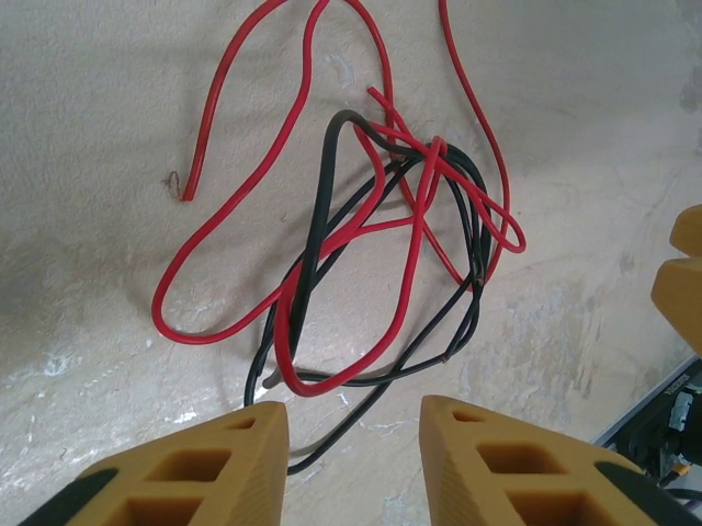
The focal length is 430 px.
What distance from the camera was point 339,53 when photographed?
0.171 metres

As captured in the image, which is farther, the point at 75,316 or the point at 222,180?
the point at 222,180

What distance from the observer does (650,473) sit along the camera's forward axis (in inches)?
14.82

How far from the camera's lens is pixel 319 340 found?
0.583 feet

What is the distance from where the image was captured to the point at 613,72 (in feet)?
0.947

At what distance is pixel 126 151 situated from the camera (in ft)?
0.435

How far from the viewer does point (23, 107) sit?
11.8cm

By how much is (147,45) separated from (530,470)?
0.152 metres

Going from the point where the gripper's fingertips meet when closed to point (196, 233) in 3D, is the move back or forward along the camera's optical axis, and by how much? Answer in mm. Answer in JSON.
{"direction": "forward", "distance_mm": 50}

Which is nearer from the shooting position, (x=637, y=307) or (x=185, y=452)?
(x=185, y=452)

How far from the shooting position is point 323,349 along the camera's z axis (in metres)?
0.179

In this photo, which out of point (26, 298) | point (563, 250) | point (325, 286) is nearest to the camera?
point (26, 298)

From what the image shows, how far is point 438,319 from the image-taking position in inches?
8.27

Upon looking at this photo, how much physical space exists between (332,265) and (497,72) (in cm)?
14.0

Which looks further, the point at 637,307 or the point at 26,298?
the point at 637,307

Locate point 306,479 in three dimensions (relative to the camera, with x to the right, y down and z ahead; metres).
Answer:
(-0.017, 0.093, 0.180)

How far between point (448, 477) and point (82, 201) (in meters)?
0.124

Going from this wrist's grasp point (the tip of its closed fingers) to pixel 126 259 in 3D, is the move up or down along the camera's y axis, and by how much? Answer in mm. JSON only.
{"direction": "up", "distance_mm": 35}

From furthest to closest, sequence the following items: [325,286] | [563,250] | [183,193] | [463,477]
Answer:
1. [563,250]
2. [325,286]
3. [183,193]
4. [463,477]

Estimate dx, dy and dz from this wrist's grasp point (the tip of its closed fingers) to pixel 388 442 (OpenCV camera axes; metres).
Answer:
(0.019, 0.053, 0.110)

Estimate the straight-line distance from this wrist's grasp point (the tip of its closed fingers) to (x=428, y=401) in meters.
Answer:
0.018

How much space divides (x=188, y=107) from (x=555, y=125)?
21.5 cm

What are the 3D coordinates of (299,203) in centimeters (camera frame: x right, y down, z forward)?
(-1.8, -2.2, 16.7)

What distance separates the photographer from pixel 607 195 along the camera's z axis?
29.7 cm

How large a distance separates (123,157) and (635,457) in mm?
428

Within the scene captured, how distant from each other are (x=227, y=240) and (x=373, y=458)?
124mm

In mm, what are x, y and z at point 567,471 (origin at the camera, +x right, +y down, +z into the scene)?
(32, 30, 61)
